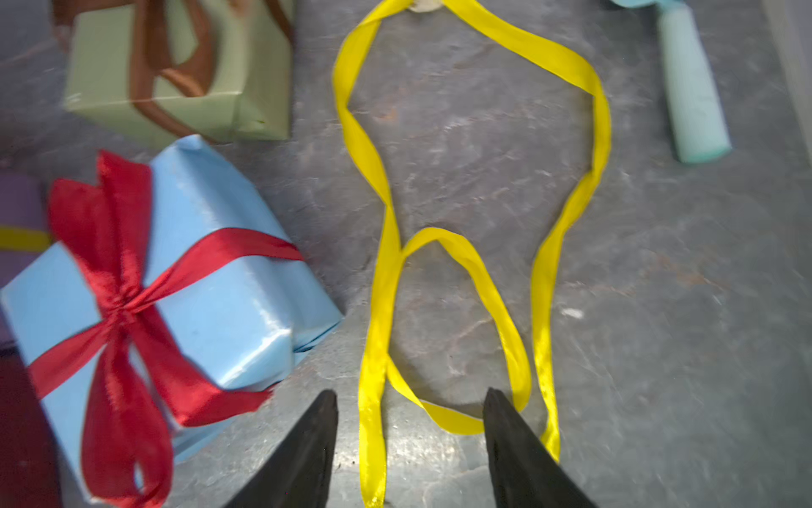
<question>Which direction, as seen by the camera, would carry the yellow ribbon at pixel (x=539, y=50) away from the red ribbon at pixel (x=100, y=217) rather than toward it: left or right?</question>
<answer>Right.</answer>
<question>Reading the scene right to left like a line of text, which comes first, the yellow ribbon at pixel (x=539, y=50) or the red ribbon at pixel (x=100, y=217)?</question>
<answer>The yellow ribbon.</answer>
